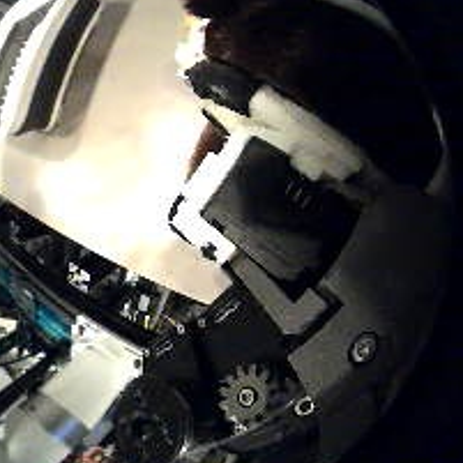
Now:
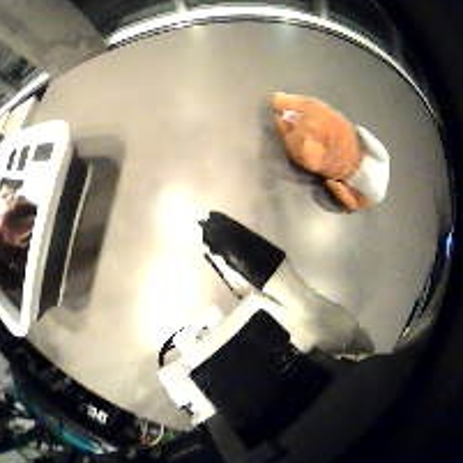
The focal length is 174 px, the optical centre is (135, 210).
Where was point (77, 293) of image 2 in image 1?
[72, 113]
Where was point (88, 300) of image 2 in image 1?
[84, 116]
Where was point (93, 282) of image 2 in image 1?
[91, 96]
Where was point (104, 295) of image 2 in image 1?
[102, 104]
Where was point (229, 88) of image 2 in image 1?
out of view
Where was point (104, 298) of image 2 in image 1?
[101, 106]
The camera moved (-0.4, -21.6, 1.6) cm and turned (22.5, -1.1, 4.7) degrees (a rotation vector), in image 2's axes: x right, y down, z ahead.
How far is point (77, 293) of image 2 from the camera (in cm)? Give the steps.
In image 1: (72, 113)
Lens distortion: too large to triangulate
Depth by eye ~ 32.6 cm
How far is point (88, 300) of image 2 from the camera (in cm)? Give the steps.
In image 1: (84, 116)
Lens distortion: too large to triangulate
Depth by eye ~ 30.9 cm
